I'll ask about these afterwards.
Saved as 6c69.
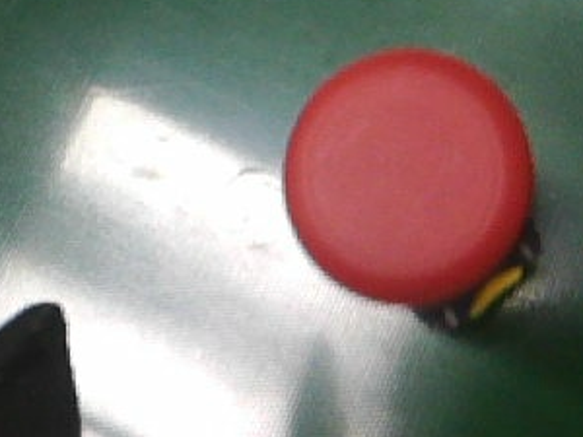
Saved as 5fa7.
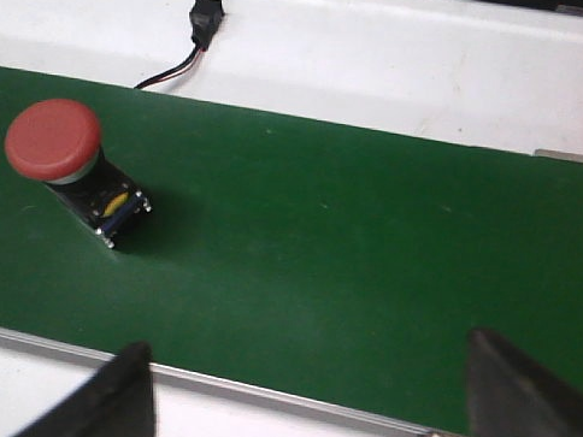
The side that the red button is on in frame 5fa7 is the left.
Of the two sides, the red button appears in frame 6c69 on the right.
